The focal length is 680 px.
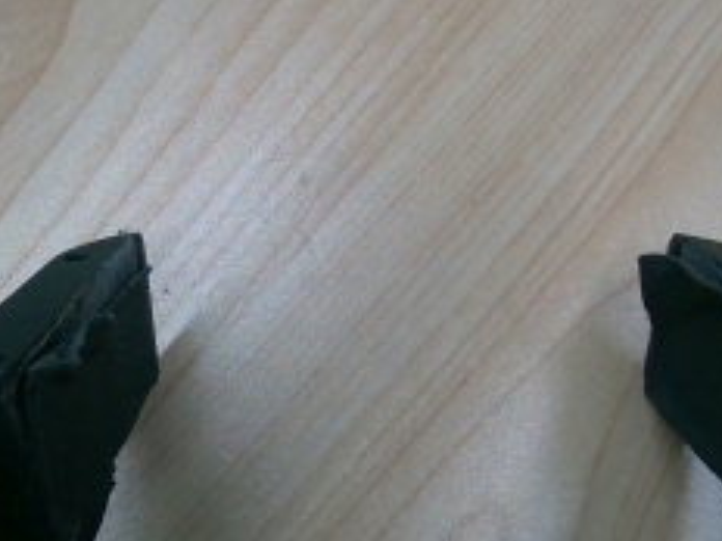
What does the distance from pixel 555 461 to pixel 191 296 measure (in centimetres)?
6.0

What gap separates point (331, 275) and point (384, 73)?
1.71 inches

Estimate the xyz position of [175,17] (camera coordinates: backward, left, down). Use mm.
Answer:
(-134, 36, -50)

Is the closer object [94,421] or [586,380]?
[94,421]

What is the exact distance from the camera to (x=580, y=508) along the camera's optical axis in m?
0.09

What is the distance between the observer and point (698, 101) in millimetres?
126

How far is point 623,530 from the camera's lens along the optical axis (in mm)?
91

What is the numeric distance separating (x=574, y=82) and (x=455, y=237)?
1.63 inches

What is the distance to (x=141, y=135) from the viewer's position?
0.12 m

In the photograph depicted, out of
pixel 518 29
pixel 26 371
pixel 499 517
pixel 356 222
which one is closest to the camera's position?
pixel 26 371

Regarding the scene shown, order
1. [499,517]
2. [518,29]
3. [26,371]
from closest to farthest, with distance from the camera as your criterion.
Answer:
[26,371], [499,517], [518,29]

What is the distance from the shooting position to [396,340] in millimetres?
104

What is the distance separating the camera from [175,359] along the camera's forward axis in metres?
0.10

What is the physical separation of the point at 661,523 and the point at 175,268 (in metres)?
0.08

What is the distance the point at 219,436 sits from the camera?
0.316 ft

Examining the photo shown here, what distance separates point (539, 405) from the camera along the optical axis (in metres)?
0.10

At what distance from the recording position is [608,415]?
0.323 feet

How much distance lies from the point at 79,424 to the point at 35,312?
0.041 ft

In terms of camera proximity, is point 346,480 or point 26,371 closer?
point 26,371

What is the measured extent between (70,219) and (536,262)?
0.08m

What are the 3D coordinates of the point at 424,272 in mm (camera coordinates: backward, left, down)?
(-109, -10, 0)

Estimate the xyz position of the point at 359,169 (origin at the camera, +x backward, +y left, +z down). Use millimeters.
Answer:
(-118, 0, -17)

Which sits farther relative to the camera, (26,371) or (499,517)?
(499,517)
